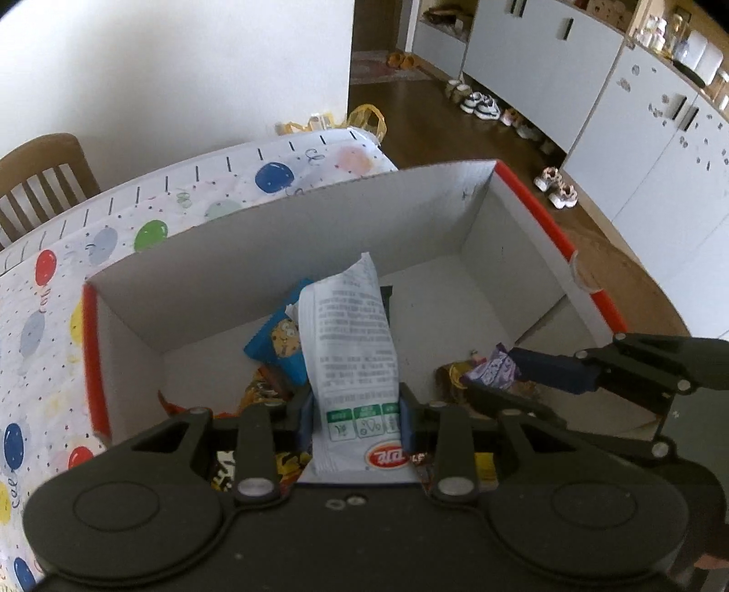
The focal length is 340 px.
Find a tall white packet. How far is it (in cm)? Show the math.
Location: (347, 346)
Endpoints: (309, 380), (397, 366)
Size in the image = sqrt((397 - 309)**2 + (380 - 366)**2) = 89 px
Real size ~ 3.7 cm
Depth = focal length * real size / size in the image = 340 * 3.7 / 89 = 14.1 cm
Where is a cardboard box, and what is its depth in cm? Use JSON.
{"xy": [474, 260], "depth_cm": 27.7}
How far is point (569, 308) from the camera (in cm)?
18.7
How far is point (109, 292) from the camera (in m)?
0.156
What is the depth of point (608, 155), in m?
1.173
